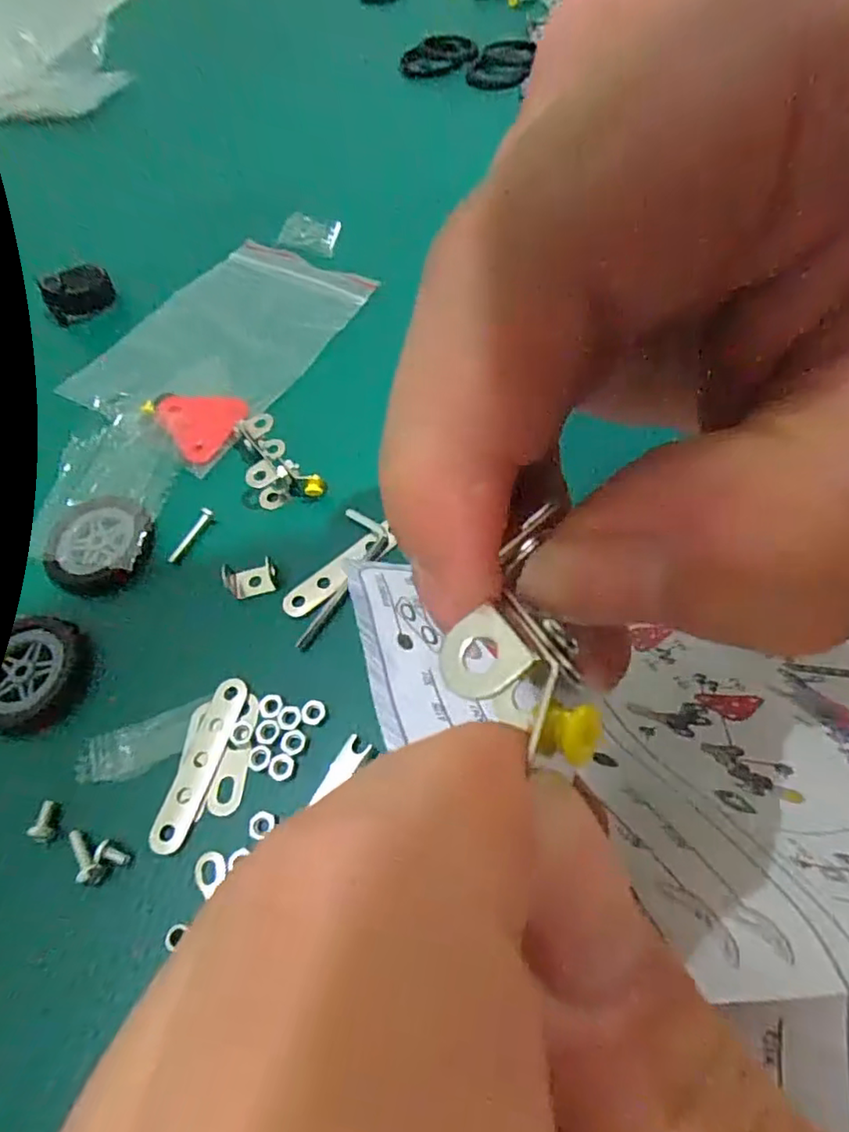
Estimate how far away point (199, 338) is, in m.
0.26
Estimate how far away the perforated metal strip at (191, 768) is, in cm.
17.5
